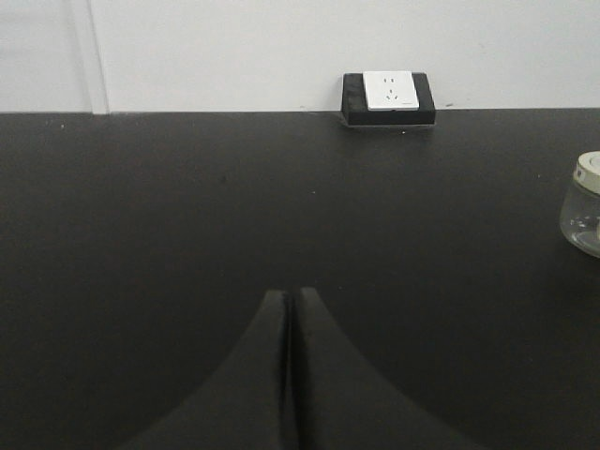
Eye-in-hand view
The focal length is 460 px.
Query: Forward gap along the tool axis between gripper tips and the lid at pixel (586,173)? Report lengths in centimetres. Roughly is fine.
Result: The forward offset of the lid at pixel (586,173) from the gripper's fingertips along the gripper's axis is 28 centimetres.
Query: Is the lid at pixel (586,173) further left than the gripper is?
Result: nope
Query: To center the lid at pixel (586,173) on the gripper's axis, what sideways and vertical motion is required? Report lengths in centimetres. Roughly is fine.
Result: To line the gripper up with the lid at pixel (586,173) in its own frame, it should move 26 centimetres right and 5 centimetres down.
